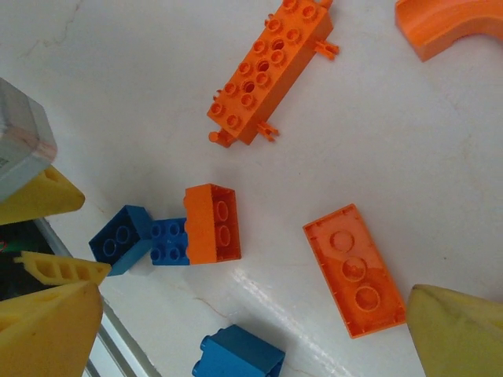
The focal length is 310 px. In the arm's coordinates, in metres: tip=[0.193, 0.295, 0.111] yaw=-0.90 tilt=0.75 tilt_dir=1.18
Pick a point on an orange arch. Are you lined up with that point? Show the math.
Orange arch: pixel (448, 24)
Where the gripper would land if lowered straight down: (317, 274)
Offset right in the image: about 0.074 m
Offset up in the image: about 0.130 m
Image right, in the arm's axes = (cos(yaw), sin(yaw)) = (cos(-0.90), sin(-0.90)) = (0.622, -0.783)
Image up, in the arm's axes = (-sin(yaw), cos(yaw)) = (0.783, 0.622)
Move = offset right * image right + offset up * image up = 0.074 * (0.622, -0.783) + 0.130 * (0.783, 0.622) = (0.148, 0.023) m
New position = tip + move = (0.193, 0.295) + (0.148, 0.023) = (0.341, 0.318) m
Length of the move = sqrt(0.148^2 + 0.023^2) = 0.150 m
Lined up (within 0.02 m)? 0.150 >= 0.02, so no
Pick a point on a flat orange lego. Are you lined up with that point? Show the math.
Flat orange lego: pixel (356, 269)
Where the gripper would land if lowered straight down: (317, 274)
Offset right in the image: about 0.020 m
Offset up in the image: about 0.003 m
Image right, in the arm's axes = (cos(yaw), sin(yaw)) = (cos(-0.90), sin(-0.90)) = (0.622, -0.783)
Image up, in the arm's axes = (-sin(yaw), cos(yaw)) = (0.783, 0.622)
Move = offset right * image right + offset up * image up = 0.020 * (0.622, -0.783) + 0.003 * (0.783, 0.622) = (0.015, -0.014) m
New position = tip + move = (0.193, 0.295) + (0.015, -0.014) = (0.208, 0.281) m
Length of the move = sqrt(0.015^2 + (-0.014)^2) = 0.021 m
Lined up (within 0.02 m)? 0.021 >= 0.02, so no
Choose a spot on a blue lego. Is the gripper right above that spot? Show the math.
Blue lego: pixel (238, 353)
Where the gripper would land if lowered straight down: (317, 274)
Offset right in the image: about -0.042 m
Offset up in the image: about -0.043 m
Image right, in the arm's axes = (cos(yaw), sin(yaw)) = (cos(-0.90), sin(-0.90)) = (0.622, -0.783)
Image up, in the arm's axes = (-sin(yaw), cos(yaw)) = (0.783, 0.622)
Move = offset right * image right + offset up * image up = -0.042 * (0.622, -0.783) + (-0.043) * (0.783, 0.622) = (-0.060, 0.006) m
New position = tip + move = (0.193, 0.295) + (-0.060, 0.006) = (0.133, 0.301) m
Length of the move = sqrt((-0.060)^2 + 0.006^2) = 0.060 m
Lined up (within 0.02 m)? 0.060 >= 0.02, so no
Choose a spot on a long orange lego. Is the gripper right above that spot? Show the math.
Long orange lego: pixel (267, 70)
Where the gripper would land if lowered straight down: (317, 274)
Offset right in the image: about -0.027 m
Offset up in the image: about 0.126 m
Image right, in the arm's axes = (cos(yaw), sin(yaw)) = (cos(-0.90), sin(-0.90)) = (0.622, -0.783)
Image up, in the arm's axes = (-sin(yaw), cos(yaw)) = (0.783, 0.622)
Move = offset right * image right + offset up * image up = -0.027 * (0.622, -0.783) + 0.126 * (0.783, 0.622) = (0.082, 0.100) m
New position = tip + move = (0.193, 0.295) + (0.082, 0.100) = (0.275, 0.395) m
Length of the move = sqrt(0.082^2 + 0.100^2) = 0.129 m
Lined up (within 0.02 m)? 0.129 >= 0.02, so no
